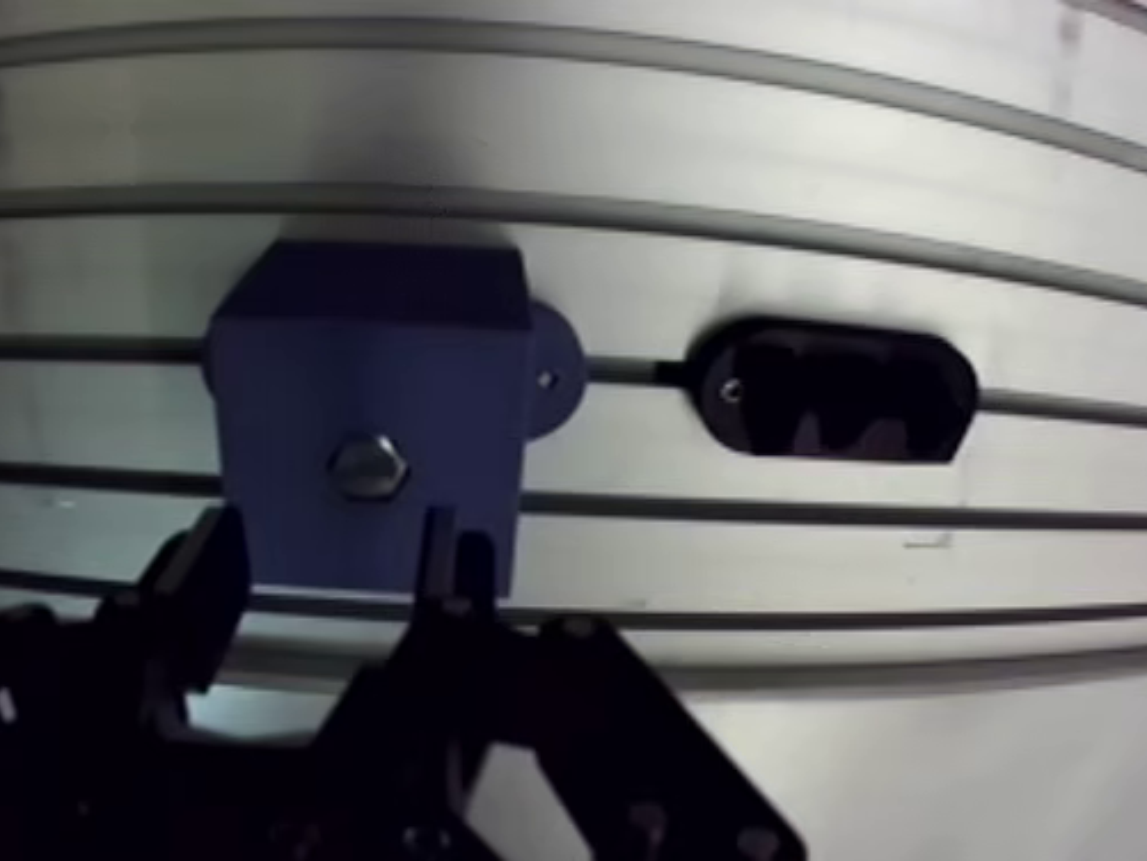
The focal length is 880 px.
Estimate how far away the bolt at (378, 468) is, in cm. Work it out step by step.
Actual size ≈ 1.9 cm
Endpoints: (330, 468), (408, 468)
Size in the image = 408 - 330 = 78 px
Distance = focal length × actual size / size in the image = 880 × 1.9 / 78 = 21.4 cm
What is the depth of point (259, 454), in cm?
20.8
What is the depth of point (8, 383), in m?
0.273
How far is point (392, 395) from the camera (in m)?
0.202
